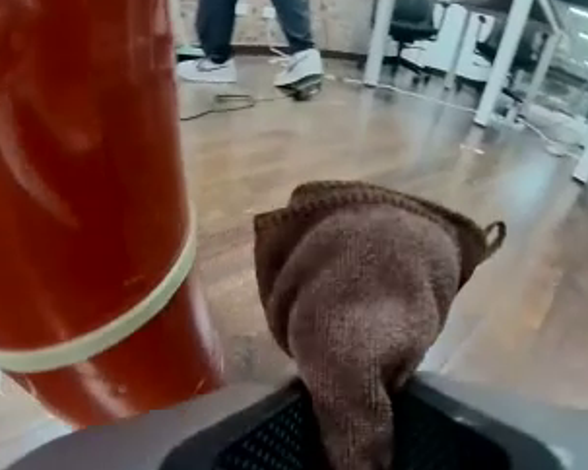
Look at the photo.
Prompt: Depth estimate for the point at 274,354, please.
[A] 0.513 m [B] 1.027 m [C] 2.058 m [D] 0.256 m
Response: D

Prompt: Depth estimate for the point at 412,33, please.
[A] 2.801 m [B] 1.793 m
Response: B

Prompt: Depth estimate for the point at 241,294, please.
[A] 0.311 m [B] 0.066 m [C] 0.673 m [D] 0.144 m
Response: A

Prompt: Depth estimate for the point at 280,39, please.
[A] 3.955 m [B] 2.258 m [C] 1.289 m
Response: B

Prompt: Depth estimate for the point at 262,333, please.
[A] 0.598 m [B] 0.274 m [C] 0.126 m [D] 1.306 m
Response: B

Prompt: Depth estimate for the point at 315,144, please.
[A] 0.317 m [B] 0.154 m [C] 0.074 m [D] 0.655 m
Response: D

